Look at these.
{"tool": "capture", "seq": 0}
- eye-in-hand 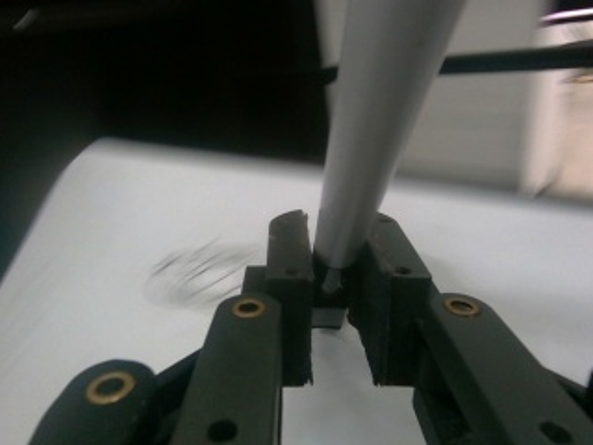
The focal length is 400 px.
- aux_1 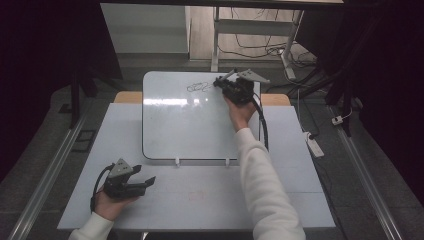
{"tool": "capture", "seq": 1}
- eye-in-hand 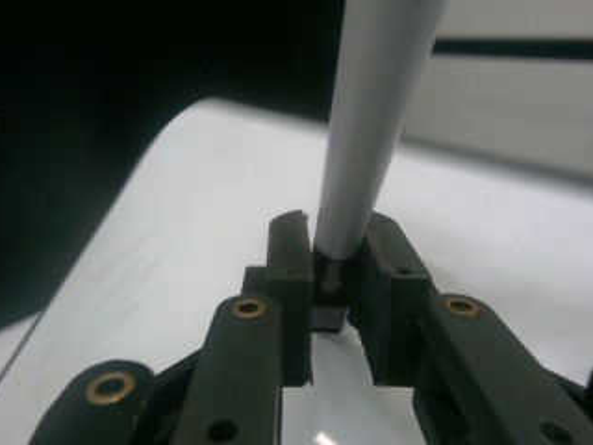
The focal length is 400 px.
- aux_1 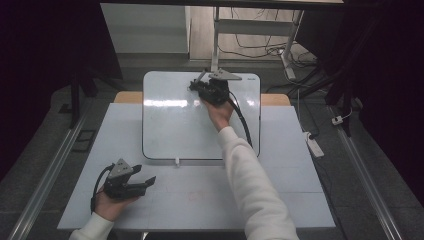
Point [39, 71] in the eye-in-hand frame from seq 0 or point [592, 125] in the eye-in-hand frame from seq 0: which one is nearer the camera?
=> Point [39, 71] in the eye-in-hand frame from seq 0
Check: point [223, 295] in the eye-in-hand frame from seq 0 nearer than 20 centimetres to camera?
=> Yes
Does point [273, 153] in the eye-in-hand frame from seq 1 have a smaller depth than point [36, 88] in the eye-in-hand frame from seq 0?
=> Yes
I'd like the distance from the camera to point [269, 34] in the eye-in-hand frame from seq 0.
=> 118.4 centimetres
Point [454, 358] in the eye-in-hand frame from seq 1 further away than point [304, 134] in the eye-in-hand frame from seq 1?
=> No
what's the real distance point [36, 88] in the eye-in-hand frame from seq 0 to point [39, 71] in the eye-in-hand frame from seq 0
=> 3.4 centimetres
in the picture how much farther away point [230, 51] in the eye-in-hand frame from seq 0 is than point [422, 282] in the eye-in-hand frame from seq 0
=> 103.2 centimetres
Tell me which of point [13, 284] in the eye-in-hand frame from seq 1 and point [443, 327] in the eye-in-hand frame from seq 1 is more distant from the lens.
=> Point [13, 284] in the eye-in-hand frame from seq 1
